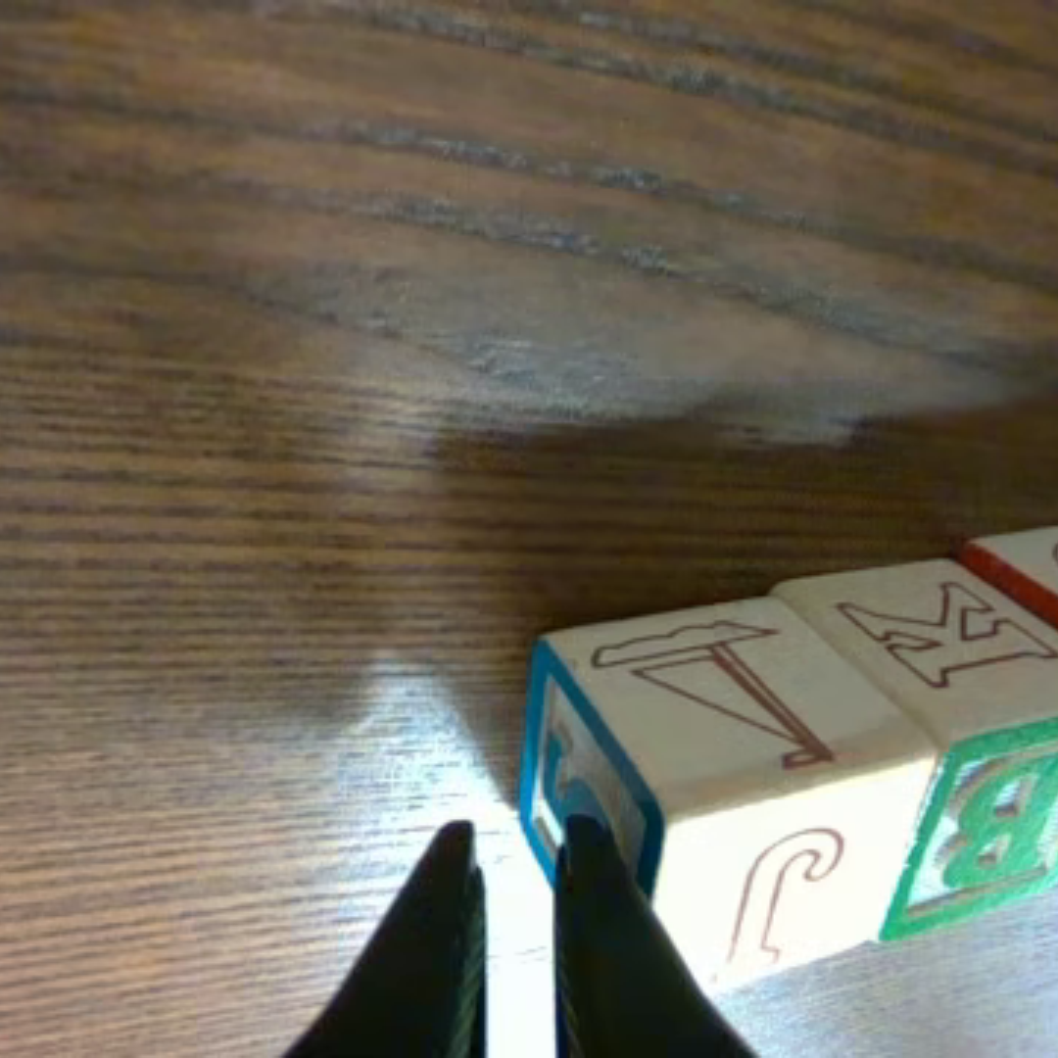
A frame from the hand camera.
Turn this picture upside down. Is the pale-wood lettered cube at [718, 739] then on the right or left of the green-faced cube at [1018, 703]?
Right

Suppose the green-faced cube at [1018, 703] and the pale-wood lettered cube at [718, 739] swapped positions. From the camera's view, which side of the green-faced cube at [1018, 703] would the pale-wood lettered cube at [718, 739] sit on, right or left?
Right

